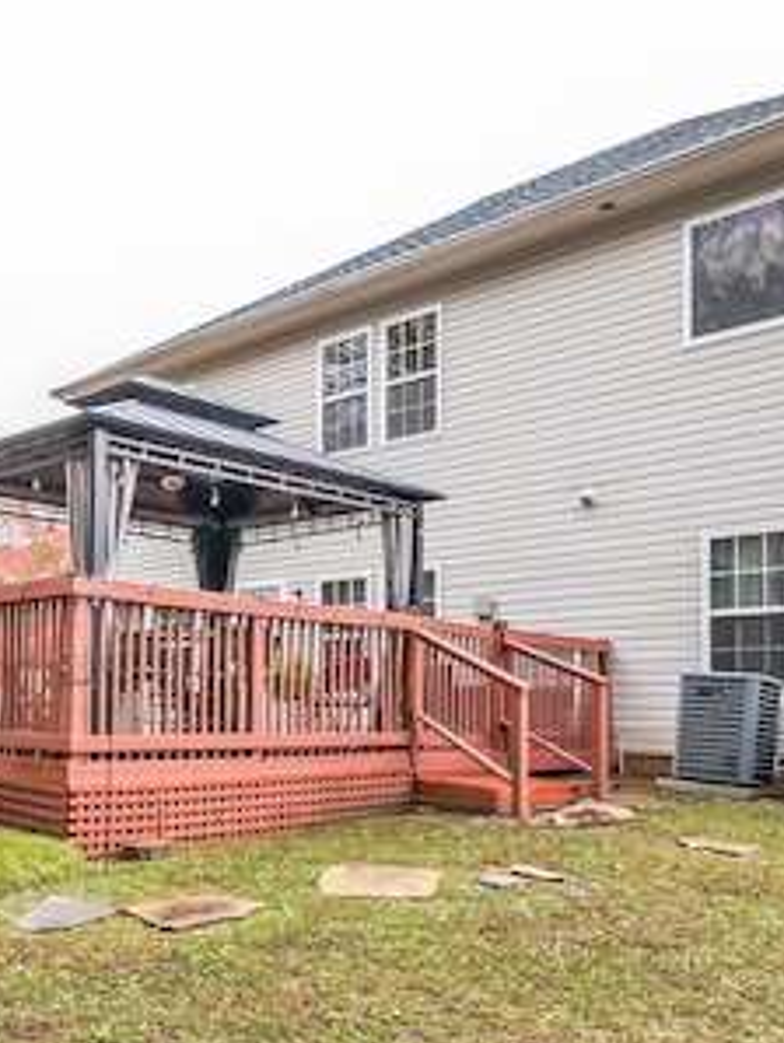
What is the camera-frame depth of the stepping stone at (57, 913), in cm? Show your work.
Opposite edges: (14, 922), (113, 909)
True size parallel to the image plane ≈ 41.4 cm
Size in pixels = √((113 - 14)² + (922 - 909)²) = 100 px
Focal length ≈ 1020 px
Distance from the camera = focal length × true size / size in pixels = 1020 × 41.4 / 100 = 422.3 cm
